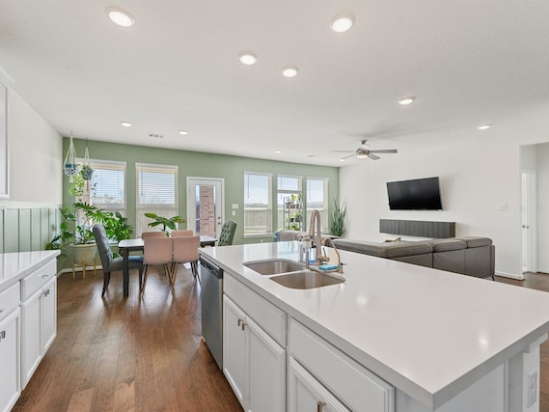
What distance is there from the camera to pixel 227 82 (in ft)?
9.11

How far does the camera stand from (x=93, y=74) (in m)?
2.64

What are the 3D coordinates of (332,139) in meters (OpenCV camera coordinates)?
(1.08, -1.24, 5.04)

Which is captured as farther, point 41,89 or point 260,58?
point 41,89

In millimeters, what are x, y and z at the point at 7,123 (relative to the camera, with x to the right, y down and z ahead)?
(-2100, -645, 2160)

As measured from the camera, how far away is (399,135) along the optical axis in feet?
15.6

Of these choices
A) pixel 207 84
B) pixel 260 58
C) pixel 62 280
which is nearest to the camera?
pixel 260 58

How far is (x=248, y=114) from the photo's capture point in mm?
3718

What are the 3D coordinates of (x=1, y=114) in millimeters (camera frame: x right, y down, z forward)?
(-2067, -695, 2081)

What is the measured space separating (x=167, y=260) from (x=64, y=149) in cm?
321

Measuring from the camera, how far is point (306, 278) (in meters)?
1.69

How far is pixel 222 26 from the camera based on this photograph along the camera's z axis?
6.36ft

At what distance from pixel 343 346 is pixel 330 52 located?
223cm

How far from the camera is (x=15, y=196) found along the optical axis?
3189mm

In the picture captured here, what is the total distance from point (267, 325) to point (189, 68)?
2340mm

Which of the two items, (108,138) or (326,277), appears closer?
(326,277)

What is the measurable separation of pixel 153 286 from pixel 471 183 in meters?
6.04

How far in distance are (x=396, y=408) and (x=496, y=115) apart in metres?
4.45

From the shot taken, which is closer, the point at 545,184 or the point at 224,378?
the point at 224,378

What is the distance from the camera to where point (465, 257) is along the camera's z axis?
3.82m

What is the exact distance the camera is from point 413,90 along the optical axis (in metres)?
2.93

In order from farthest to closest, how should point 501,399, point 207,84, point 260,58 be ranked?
1. point 207,84
2. point 260,58
3. point 501,399

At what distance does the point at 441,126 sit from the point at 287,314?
4.41 m
